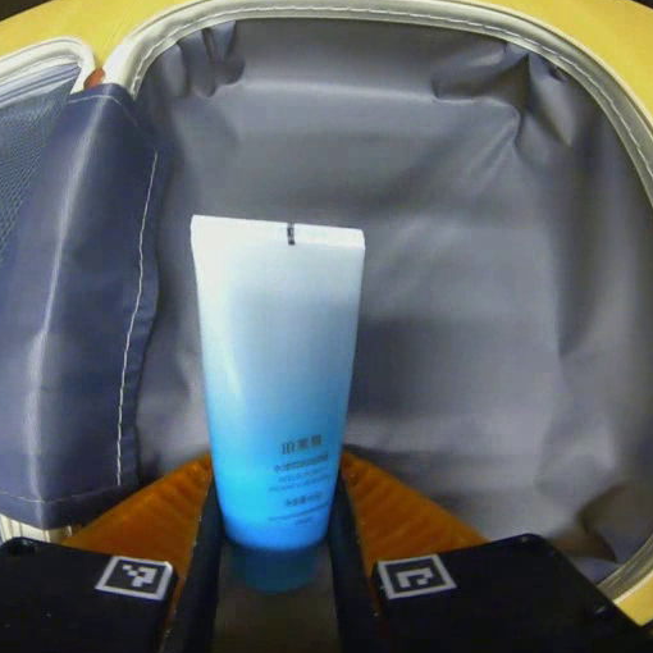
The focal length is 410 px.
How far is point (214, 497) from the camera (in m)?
0.104
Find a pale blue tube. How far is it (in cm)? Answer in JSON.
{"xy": [278, 269], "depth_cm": 7.4}
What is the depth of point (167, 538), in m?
0.079
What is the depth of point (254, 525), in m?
0.094
